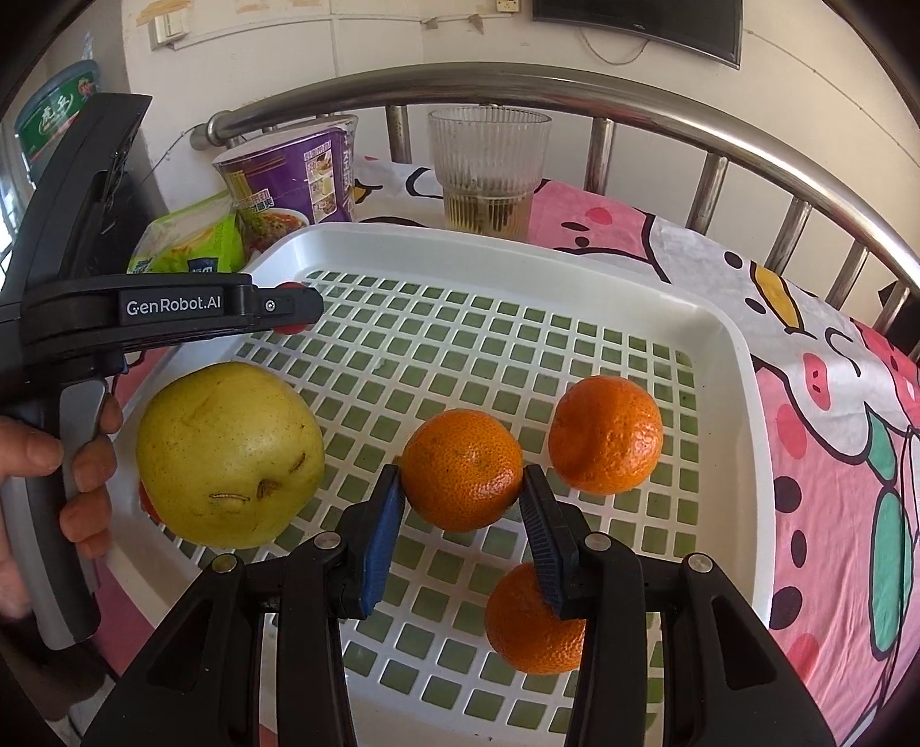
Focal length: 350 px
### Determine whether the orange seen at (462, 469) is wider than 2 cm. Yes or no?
Yes

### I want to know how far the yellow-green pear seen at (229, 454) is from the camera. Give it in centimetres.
About 8.3 cm

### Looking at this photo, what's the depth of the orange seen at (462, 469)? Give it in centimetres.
About 10.4 cm

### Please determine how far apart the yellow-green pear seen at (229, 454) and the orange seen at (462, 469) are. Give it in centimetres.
About 6.9 cm

